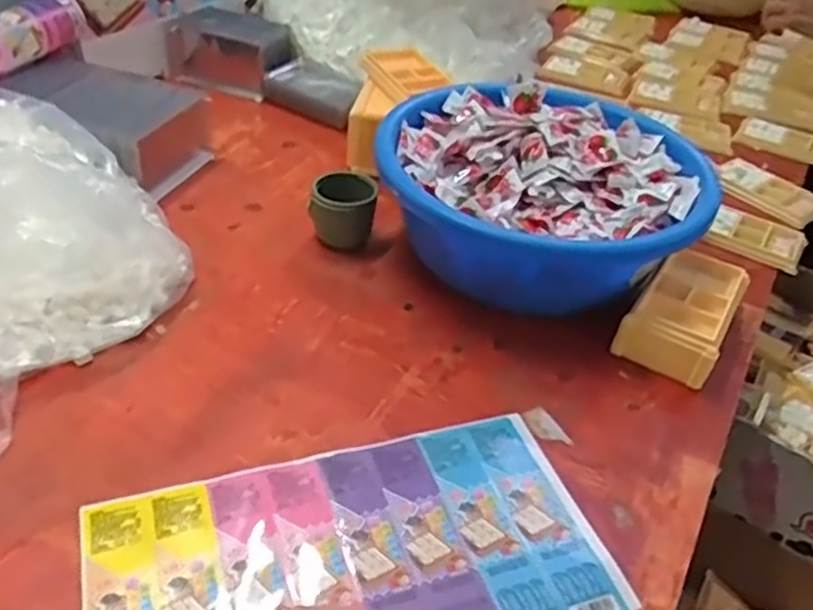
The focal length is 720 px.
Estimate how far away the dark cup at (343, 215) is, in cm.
75.4
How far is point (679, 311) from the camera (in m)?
0.655
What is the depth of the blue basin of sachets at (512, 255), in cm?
73.6
